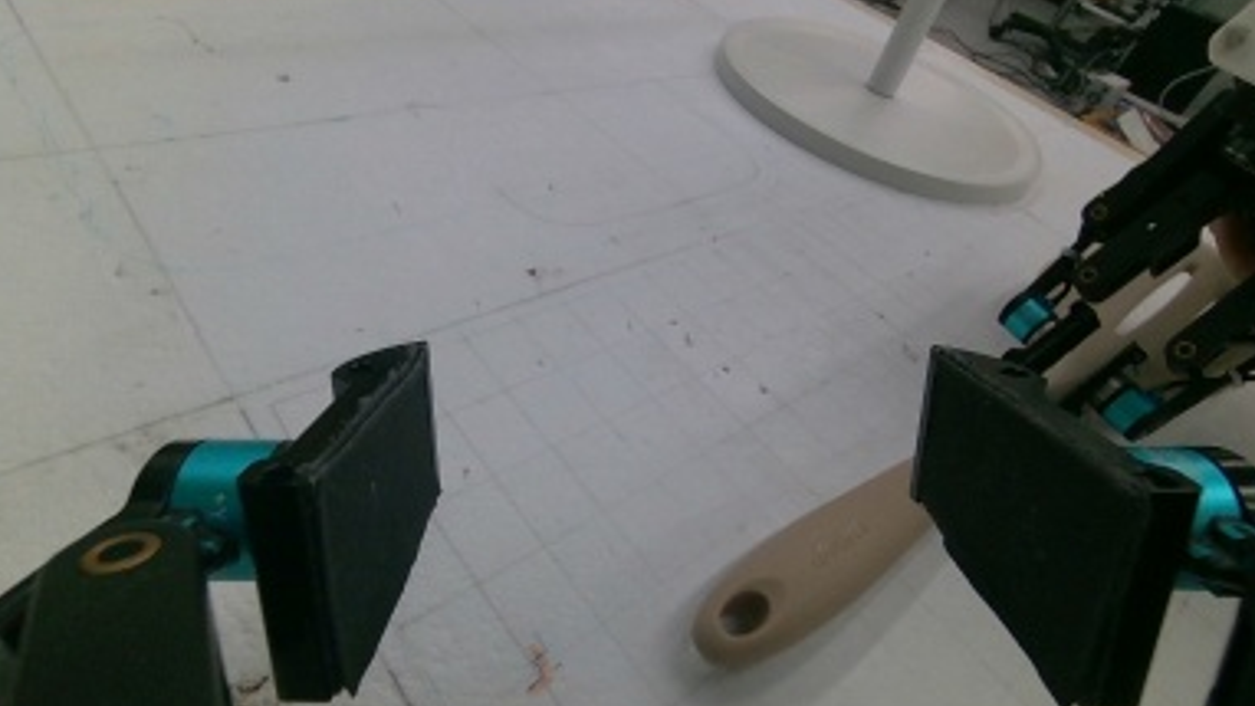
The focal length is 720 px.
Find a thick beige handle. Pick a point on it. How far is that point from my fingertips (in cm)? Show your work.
Where the fingertips would meet: at (668, 401), depth ≈ 11.4 cm
Thick beige handle: at (819, 563), depth ≈ 16.9 cm
Ahead = object depth − fingertip depth = 16.9 − 11.4 = 5.5 cm
Right of the fingertips ≈ 4.1 cm
Down from the fingertips ≈ 4.2 cm
Straight-line distance = √(ahead² + right² + down²) = √(5.5² + 4.1² + 4.2²) = 8.0 cm
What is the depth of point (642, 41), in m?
0.438
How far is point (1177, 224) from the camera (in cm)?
22.5
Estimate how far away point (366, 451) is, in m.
0.079
